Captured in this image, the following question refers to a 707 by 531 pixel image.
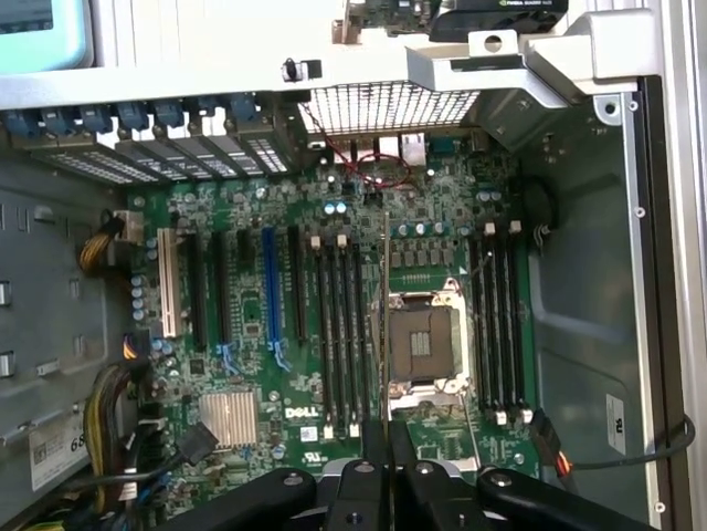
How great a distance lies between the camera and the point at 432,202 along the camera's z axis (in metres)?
0.355

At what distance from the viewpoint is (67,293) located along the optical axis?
28.7cm

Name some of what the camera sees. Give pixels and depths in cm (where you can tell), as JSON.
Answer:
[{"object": "ram", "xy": [384, 365]}, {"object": "CPU socket", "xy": [423, 337], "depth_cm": 35.3}]

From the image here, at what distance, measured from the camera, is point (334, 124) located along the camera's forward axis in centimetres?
30.1

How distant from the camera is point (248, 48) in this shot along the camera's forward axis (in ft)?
1.228

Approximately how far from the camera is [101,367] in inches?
12.50

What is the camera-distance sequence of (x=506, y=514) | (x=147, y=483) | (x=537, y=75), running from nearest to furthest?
1. (x=506, y=514)
2. (x=537, y=75)
3. (x=147, y=483)

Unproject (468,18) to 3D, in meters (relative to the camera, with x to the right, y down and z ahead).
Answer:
(0.083, -0.180, 0.307)

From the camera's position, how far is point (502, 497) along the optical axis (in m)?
0.088

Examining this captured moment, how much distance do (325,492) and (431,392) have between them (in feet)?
0.872

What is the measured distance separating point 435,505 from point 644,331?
0.556ft

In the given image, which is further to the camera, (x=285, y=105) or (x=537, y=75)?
(x=285, y=105)

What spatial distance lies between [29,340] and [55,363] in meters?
0.027

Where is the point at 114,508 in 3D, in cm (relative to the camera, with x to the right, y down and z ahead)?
(-16.3, 16.3, 29.5)

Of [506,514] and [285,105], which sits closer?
[506,514]

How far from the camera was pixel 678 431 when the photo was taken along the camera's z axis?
0.199 meters

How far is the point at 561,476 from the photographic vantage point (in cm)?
21.6

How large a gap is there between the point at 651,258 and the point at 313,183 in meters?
0.241
